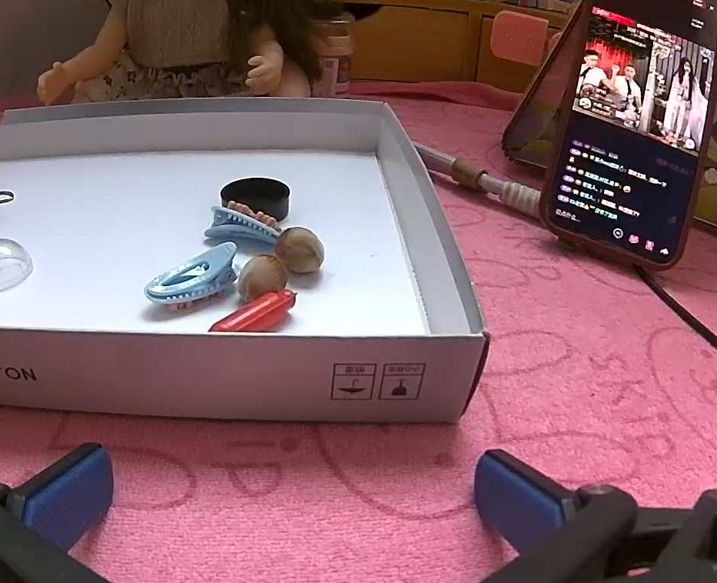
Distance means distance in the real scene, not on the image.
Estimate the distance that separates point column 360, row 94 and point column 599, row 107. No need to be exact. Tell me briefly.
About 252 millimetres apart.

What's the camera depth reading for point column 360, row 94? No need to be exact. Tell me briefly.
Approximately 470 millimetres.

How much distance lies between point column 504, row 383 and point column 217, row 270, point to point? No need to be exact. Answer in a sentence.
My estimate is 113 millimetres.

So how far away from us is point column 504, row 383 in this picture? No need to be exact. Tell me briefly.
194 millimetres, roughly.

